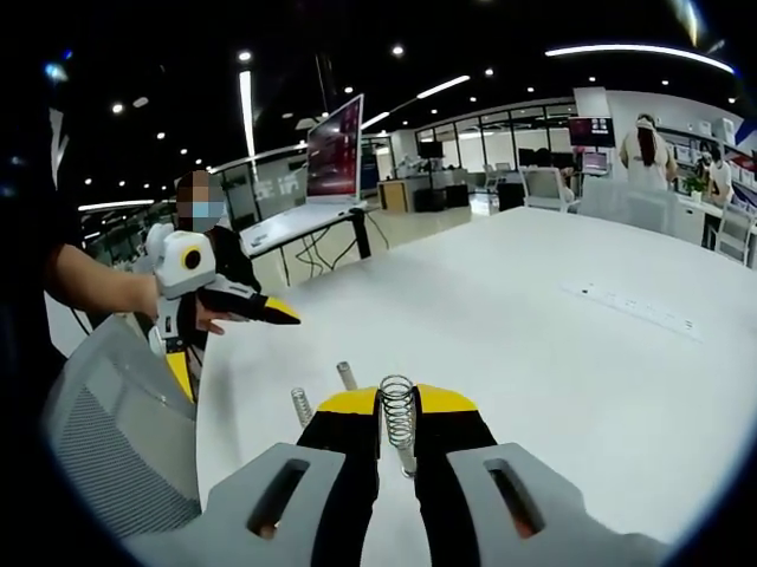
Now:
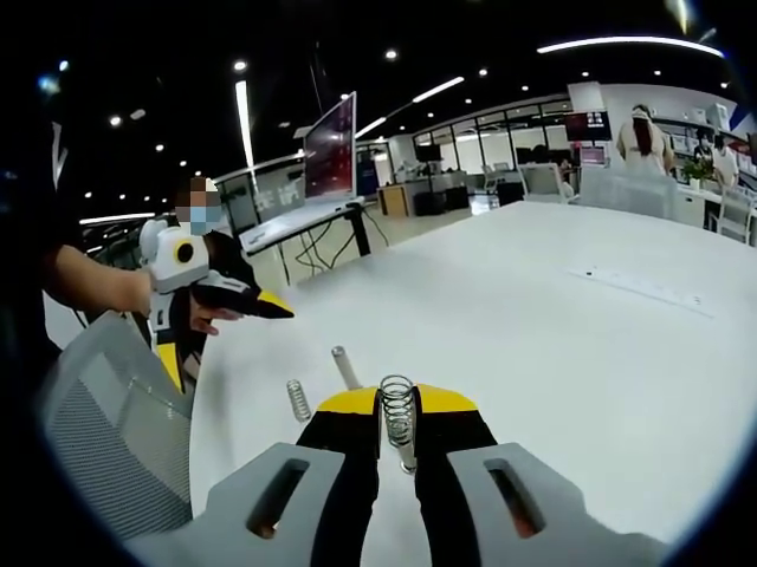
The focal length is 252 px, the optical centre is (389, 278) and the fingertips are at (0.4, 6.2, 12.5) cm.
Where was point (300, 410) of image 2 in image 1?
[305, 417]
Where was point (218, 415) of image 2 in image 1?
[223, 416]
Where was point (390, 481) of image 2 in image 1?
[392, 485]
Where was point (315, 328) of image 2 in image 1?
[317, 333]
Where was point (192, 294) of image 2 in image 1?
[198, 298]
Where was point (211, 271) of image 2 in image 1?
[217, 275]
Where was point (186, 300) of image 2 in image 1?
[192, 304]
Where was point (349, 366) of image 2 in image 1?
[352, 378]
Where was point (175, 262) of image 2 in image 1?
[183, 269]
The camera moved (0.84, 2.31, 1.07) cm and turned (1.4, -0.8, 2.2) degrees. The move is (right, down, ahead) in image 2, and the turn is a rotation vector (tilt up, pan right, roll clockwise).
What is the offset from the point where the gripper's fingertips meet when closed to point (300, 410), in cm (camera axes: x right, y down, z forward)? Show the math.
Same point in image 1: (305, 417)
Lens distortion: too large to triangulate
Estimated depth ≈ 20.9 cm
Right of the camera ≈ -8.7 cm
Down from the camera ≈ 12.9 cm
From the fingertips = (right, down, depth) - fingertips = (-8.7, 12.9, 20.9) - (0.4, 6.2, 12.5) = (-9.1, 6.7, 8.4) cm
If I closed now, would that point be between the fingertips? no
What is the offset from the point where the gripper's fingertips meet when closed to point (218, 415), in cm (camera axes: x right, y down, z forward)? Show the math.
Same point in image 1: (223, 416)
Lens distortion: too large to triangulate
Estimated depth ≈ 21.1 cm
Right of the camera ≈ -20.1 cm
Down from the camera ≈ 16.1 cm
From the fingertips = (right, down, depth) - fingertips = (-20.1, 16.1, 21.1) - (0.4, 6.2, 12.5) = (-20.5, 9.9, 8.6) cm
If I closed now, would that point be between the fingertips? no
